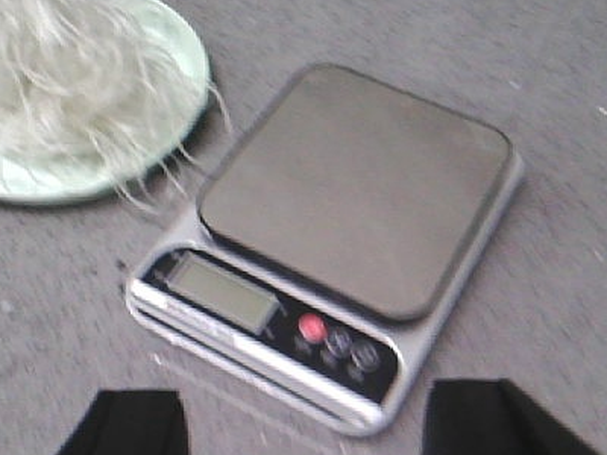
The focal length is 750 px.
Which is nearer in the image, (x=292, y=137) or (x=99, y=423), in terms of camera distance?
(x=99, y=423)

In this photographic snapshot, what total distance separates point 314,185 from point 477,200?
0.086m

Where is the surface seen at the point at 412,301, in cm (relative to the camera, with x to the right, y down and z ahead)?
(5.3, 3.6, 36.3)

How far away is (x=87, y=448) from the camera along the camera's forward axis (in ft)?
0.356

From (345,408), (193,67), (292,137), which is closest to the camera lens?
(345,408)

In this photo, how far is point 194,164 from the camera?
0.447 m

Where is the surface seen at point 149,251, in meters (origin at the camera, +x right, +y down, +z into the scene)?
(-0.086, 0.013, 0.414)

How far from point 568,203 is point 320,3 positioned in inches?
8.83

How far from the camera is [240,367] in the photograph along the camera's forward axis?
0.357 m

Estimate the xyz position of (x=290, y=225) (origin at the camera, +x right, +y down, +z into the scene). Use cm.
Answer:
(-0.7, -0.1, 38.5)

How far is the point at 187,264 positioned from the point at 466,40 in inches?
10.49

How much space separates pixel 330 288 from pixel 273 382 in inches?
2.09

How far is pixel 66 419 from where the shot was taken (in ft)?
1.172

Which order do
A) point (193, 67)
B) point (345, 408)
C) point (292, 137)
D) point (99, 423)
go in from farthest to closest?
point (193, 67) > point (292, 137) > point (345, 408) > point (99, 423)

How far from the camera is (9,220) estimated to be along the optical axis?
1.381 feet

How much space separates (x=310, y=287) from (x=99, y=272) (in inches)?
4.67

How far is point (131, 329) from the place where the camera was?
386mm

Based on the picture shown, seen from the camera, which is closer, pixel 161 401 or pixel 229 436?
pixel 161 401

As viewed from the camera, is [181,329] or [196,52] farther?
[196,52]

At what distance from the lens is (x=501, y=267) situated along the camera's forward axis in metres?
0.418

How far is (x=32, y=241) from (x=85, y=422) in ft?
1.058

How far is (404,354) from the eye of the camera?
1.185 feet

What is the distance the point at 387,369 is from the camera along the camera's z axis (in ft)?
1.169
